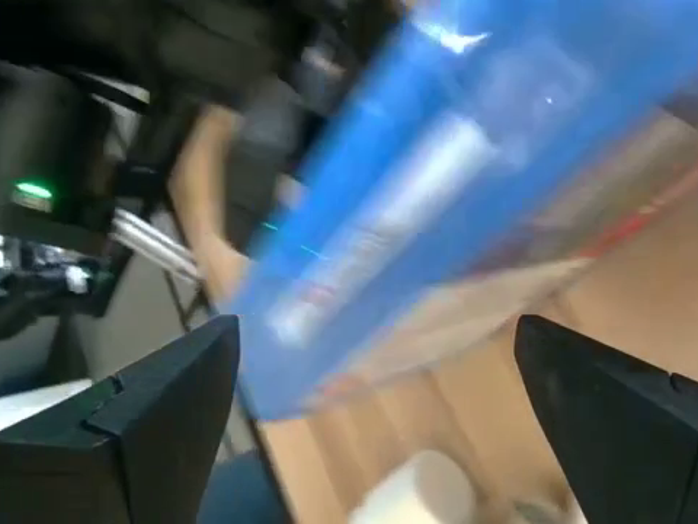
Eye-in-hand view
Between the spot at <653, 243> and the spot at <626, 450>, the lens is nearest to the spot at <626, 450>.
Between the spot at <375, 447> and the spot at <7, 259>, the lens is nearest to the spot at <375, 447>.
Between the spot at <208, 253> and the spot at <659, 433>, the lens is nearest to the spot at <659, 433>.
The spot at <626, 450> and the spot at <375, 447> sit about 23 cm from each other.
